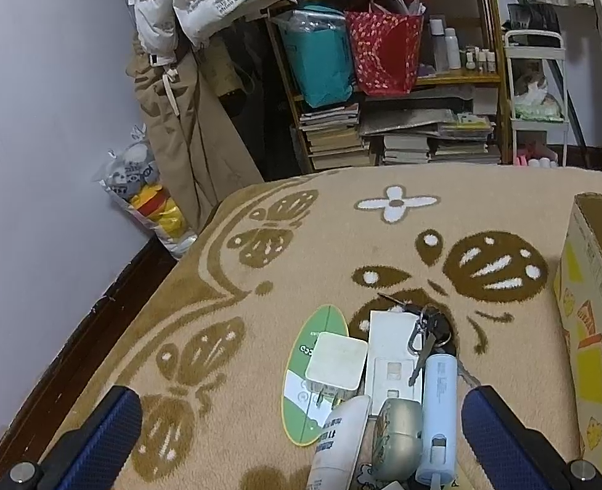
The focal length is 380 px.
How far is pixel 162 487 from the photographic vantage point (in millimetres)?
265

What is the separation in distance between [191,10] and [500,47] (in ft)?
2.808

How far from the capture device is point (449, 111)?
1.151 m

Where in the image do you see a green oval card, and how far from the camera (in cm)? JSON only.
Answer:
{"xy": [298, 367], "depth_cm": 33.2}

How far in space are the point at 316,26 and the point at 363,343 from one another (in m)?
0.981

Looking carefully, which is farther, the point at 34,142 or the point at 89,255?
the point at 89,255

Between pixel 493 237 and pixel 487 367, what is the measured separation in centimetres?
18.3

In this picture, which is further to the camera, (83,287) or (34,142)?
(83,287)

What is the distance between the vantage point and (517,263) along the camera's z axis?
1.227 feet

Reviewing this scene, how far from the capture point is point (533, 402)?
0.250 metres

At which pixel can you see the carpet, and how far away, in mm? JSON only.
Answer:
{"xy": [246, 271], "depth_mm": 501}

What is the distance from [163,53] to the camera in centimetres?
97.1

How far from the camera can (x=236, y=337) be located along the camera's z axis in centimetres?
39.1

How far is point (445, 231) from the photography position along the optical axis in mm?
446

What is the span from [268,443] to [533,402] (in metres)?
0.226

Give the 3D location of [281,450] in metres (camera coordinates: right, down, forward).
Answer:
(-0.016, 0.168, 0.279)

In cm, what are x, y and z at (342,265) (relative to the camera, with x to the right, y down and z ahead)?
(4.8, 2.3, 44.3)

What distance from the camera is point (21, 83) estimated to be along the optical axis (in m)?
0.870

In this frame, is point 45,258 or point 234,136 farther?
point 234,136
